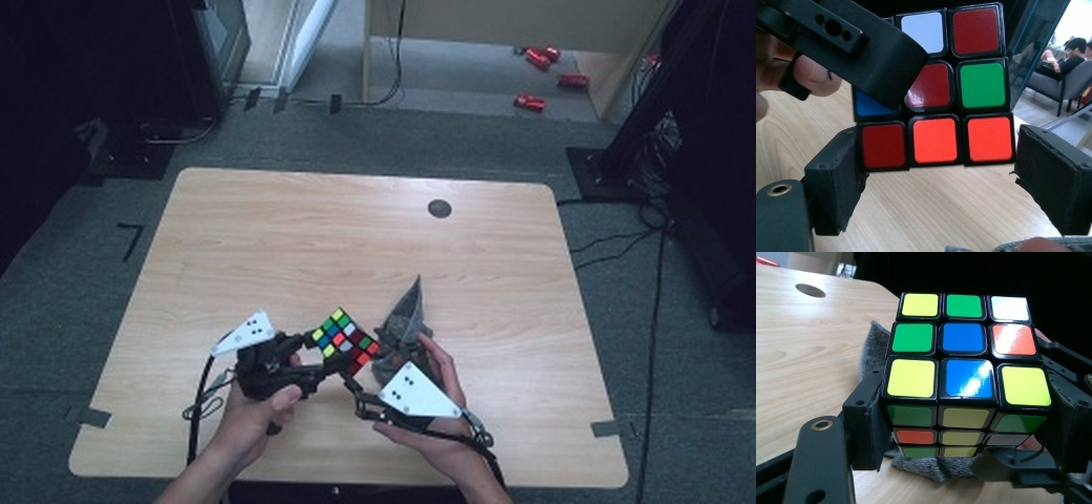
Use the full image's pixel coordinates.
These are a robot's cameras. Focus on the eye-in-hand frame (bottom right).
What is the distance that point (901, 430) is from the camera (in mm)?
97

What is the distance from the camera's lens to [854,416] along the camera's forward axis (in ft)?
0.24

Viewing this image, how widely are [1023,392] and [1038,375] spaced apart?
0.40 inches

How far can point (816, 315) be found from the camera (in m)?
0.36

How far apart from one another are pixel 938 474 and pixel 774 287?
38.0 centimetres

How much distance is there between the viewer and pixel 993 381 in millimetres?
82

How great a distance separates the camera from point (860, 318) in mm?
423

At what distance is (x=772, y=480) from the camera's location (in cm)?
6.5

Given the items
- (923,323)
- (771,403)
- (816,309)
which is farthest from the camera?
(816,309)

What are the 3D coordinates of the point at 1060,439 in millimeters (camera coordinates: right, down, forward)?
(46, 21, 74)

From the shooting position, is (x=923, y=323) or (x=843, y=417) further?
(x=923, y=323)

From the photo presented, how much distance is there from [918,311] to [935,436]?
0.06 m

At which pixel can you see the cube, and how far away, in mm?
(965, 364), 86 mm

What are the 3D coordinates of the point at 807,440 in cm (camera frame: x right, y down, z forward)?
(-3.3, 1.7, 6.5)

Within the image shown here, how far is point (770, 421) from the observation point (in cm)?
19.6

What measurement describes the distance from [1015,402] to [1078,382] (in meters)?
0.11

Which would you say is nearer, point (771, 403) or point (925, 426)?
point (925, 426)

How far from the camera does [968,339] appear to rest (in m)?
0.09
